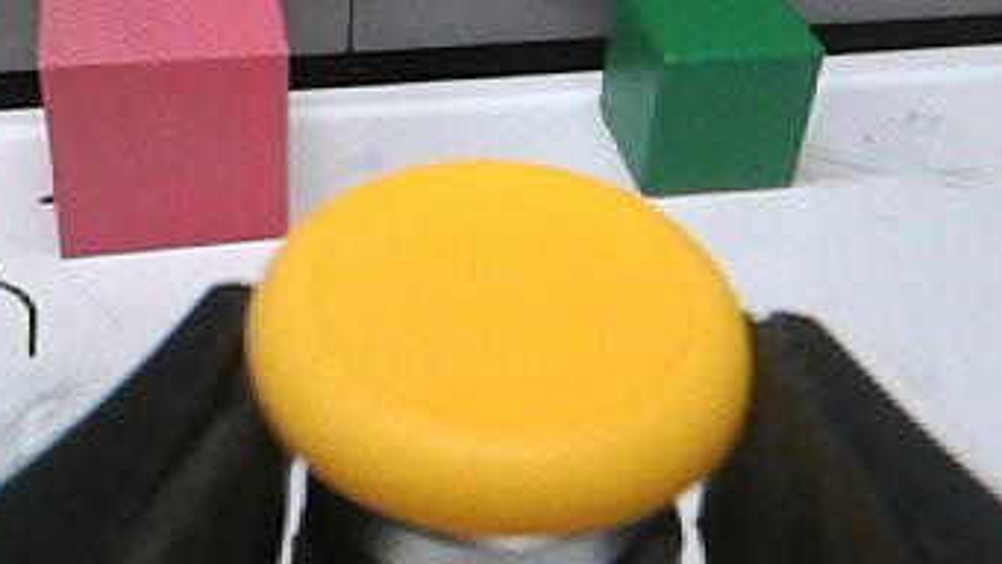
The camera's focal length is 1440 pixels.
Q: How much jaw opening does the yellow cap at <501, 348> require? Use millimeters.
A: 36
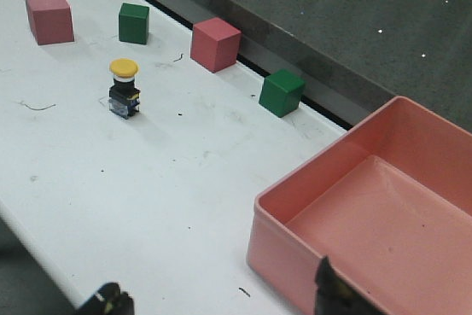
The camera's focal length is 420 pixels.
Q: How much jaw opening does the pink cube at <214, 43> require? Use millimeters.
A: 79
